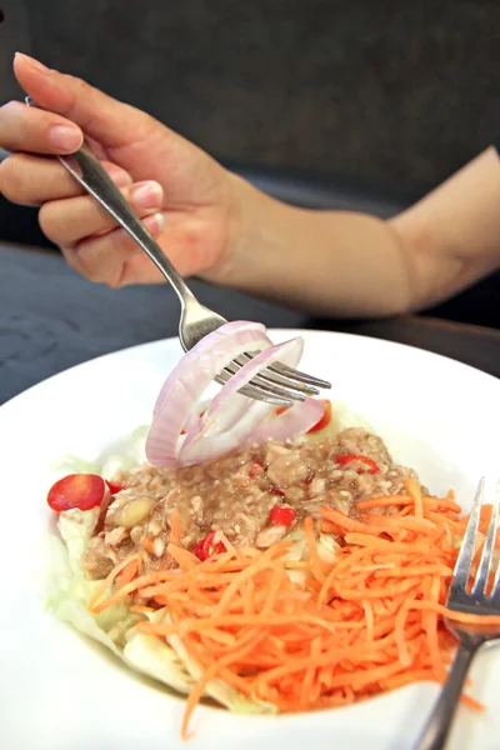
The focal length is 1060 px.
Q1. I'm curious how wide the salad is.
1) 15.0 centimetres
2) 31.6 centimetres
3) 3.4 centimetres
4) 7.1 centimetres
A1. 1)

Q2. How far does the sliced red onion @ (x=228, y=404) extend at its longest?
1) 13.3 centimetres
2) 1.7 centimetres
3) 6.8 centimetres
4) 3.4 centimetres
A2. 3)

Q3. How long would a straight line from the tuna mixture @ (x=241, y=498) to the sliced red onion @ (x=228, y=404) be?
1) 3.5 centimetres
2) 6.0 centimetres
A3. 1)

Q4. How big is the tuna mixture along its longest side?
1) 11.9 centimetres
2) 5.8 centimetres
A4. 1)

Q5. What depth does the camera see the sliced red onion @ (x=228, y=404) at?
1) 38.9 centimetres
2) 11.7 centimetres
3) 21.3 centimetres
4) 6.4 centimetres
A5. 1)

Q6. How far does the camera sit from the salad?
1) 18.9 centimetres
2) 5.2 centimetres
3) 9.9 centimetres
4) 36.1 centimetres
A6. 4)

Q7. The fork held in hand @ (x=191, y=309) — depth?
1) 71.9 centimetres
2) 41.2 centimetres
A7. 2)

